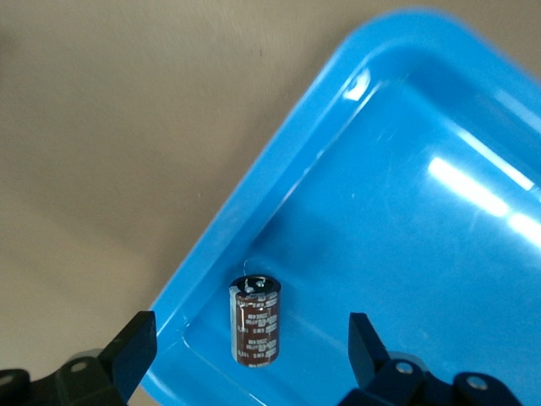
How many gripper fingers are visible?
Two
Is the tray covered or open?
Open
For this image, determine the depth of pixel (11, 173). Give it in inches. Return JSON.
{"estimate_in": 8.8}
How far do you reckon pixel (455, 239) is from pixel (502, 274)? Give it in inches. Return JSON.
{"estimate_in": 1.3}
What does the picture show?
A small dark brown cylindrical capacitor sits in a shiny blue tray on a beige surface, with two black gripper fingers at the bottom edge.
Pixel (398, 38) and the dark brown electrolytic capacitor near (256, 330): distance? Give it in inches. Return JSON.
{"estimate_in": 6.3}
